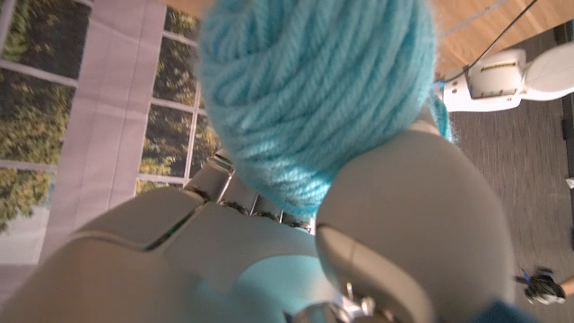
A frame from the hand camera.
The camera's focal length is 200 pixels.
How far does the surface at (x=473, y=29) lie from the point of view of this shot (centimetres)?

60.2 centimetres

Find the distance between the surface at (x=459, y=132) and the surface at (x=134, y=24). Use centimetres.

222.0 centimetres

Guess how far the surface at (x=525, y=108) is from the lens. Use centimetres.

144.1 centimetres

Identify whichever of the surface at (x=134, y=24) and the surface at (x=484, y=131) lies farther from the camera.

the surface at (x=484, y=131)

Quick one: depth of the surface at (x=173, y=41) (centimetres)?

60.2 centimetres

How much distance separates the camera from the surface at (x=459, y=132) (centimetres)?

171.9 centimetres

